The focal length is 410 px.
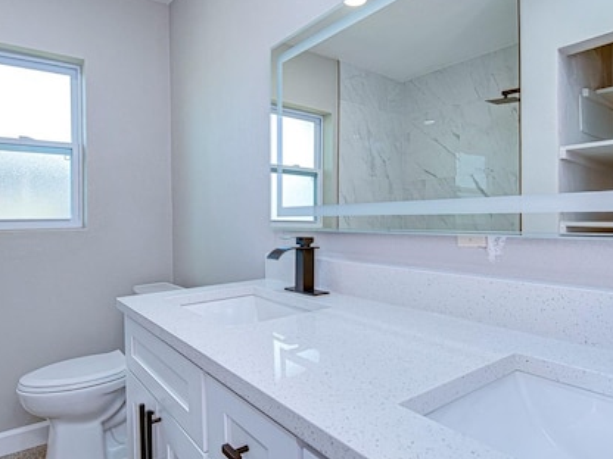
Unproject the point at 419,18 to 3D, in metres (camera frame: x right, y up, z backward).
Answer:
(0.30, 0.57, -1.09)

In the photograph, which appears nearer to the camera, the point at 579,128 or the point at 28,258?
the point at 579,128

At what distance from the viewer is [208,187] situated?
7.00ft

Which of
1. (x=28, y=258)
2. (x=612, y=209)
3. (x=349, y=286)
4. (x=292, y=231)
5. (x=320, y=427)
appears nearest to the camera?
(x=320, y=427)

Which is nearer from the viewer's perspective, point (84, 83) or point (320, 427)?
point (320, 427)

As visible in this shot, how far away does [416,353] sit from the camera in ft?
2.49

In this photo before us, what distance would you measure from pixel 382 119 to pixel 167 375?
908mm

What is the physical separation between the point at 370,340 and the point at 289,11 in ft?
4.17

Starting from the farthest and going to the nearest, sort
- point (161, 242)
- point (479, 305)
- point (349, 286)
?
point (161, 242) > point (349, 286) > point (479, 305)

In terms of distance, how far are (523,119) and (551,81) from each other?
0.29ft

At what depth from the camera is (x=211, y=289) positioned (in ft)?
4.84

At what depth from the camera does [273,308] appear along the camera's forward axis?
1.35m

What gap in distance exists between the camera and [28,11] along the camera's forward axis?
2056 millimetres

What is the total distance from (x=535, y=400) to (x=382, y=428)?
35 centimetres

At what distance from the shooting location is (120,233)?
2.37 m

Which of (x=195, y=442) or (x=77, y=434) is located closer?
(x=195, y=442)

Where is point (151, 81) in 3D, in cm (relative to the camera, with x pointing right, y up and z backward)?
(-96, 91, -247)

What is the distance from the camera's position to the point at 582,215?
80cm

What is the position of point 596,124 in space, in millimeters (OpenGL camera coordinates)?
(539, 198, -775)

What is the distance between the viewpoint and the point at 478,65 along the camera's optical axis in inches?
38.3

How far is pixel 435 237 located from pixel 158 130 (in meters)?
2.00

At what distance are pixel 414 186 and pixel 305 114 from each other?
1.86ft

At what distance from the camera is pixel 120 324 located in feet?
7.77
